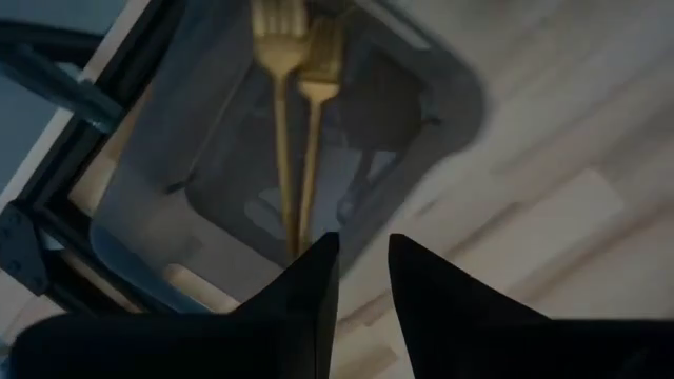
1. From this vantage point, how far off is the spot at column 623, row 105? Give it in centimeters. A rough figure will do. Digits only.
21
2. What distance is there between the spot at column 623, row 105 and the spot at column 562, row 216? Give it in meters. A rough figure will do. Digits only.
0.08
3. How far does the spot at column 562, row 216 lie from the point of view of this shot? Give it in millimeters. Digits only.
238
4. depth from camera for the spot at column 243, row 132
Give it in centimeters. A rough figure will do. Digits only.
24
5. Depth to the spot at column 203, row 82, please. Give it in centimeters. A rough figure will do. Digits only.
23
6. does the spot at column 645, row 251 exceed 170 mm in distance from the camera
yes
